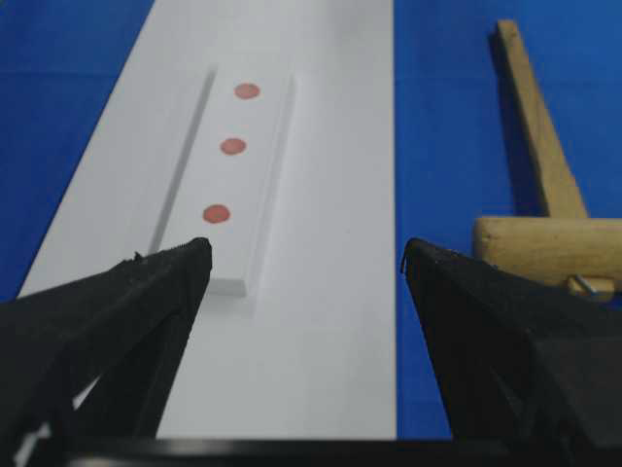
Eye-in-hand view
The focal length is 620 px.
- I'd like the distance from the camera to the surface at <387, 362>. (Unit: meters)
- approximately 0.334 meters
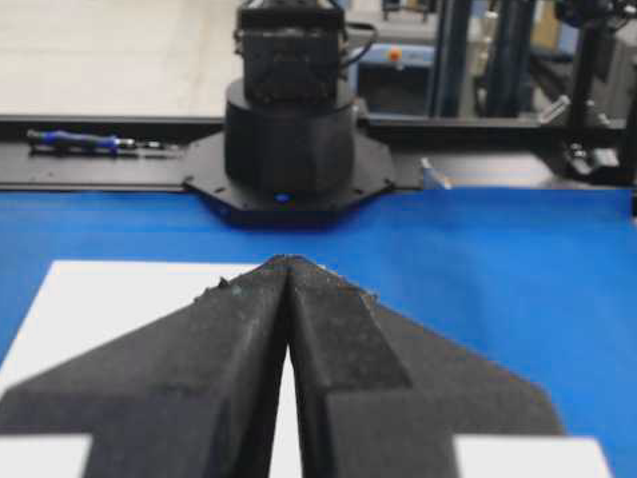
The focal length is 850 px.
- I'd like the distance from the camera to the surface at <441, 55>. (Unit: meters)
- approximately 2.012 meters
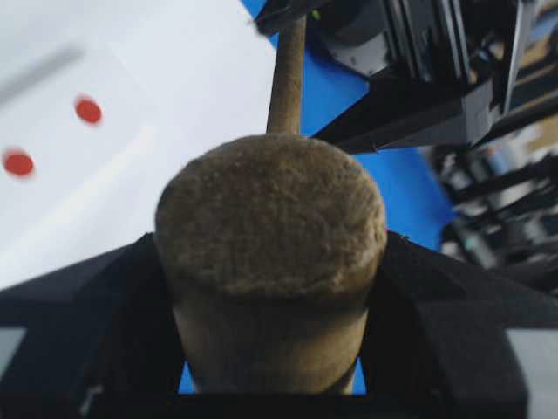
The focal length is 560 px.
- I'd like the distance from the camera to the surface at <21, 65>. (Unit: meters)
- approximately 0.335 meters
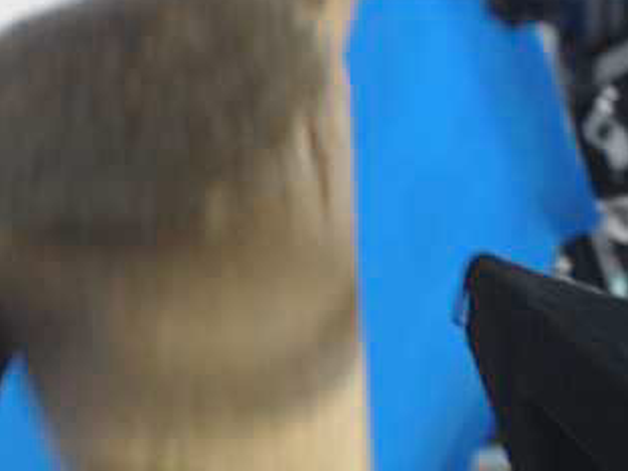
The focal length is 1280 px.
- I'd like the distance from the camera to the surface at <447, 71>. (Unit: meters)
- approximately 0.667 meters
